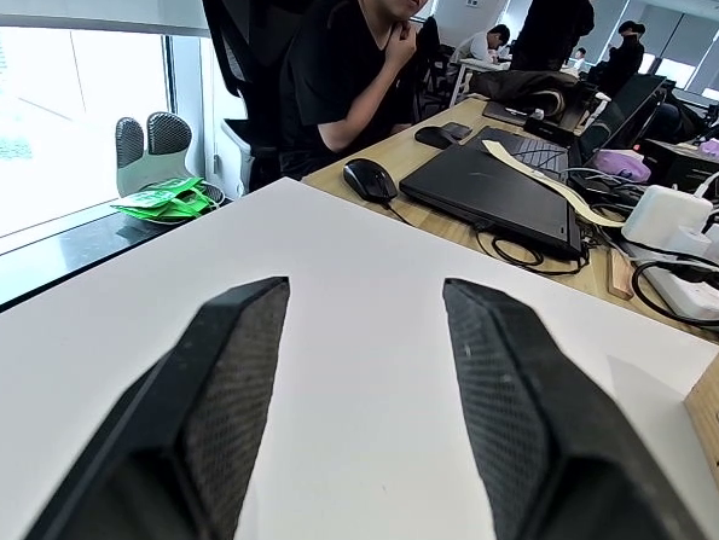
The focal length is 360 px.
Query: Give me the depth of the spot at (434, 202). Use a full sentence.
Result: The estimated depth of the spot at (434, 202) from the camera is 0.565 metres.
Query: How far from the camera would you say the spot at (395, 231) is? Use a full sentence.
Result: From the lens, the spot at (395, 231) is about 0.476 metres away.
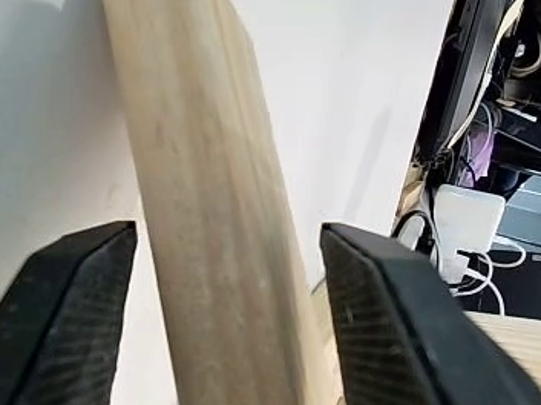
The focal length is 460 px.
Query: Give me the depth of the spot at (236, 293). Use a full sentence.
Result: The estimated depth of the spot at (236, 293) from the camera is 0.084 metres.
Query: How far from the camera would you say the spot at (25, 221) is? Use a full sentence.
Result: From the lens, the spot at (25, 221) is about 0.094 metres away.
